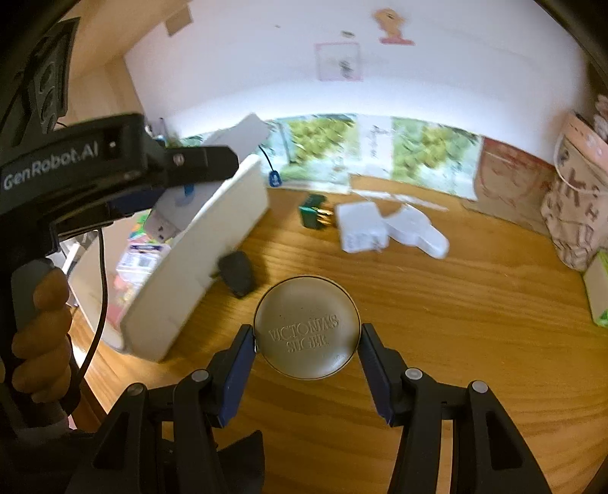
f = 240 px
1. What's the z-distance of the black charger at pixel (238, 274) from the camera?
Roughly 25.7 cm from the viewpoint.
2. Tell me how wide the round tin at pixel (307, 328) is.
My estimate is 5.2 cm.
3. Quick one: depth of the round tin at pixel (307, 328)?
The round tin at pixel (307, 328) sits about 10.6 cm away.
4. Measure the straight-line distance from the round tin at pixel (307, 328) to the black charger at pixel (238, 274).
Estimated: 17.2 cm.
